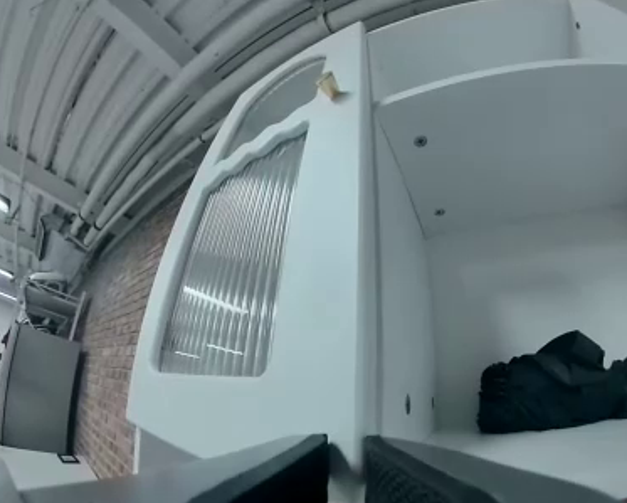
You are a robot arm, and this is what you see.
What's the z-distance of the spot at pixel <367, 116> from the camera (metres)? Approximately 0.209 m
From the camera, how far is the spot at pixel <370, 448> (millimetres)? Approximately 80 mm
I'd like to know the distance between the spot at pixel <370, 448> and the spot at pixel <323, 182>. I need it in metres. Approximately 0.160 m
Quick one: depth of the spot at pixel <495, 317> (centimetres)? Approximately 28.4 cm
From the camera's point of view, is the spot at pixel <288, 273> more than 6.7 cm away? Yep
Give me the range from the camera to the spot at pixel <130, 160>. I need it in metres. Approximately 1.541 m
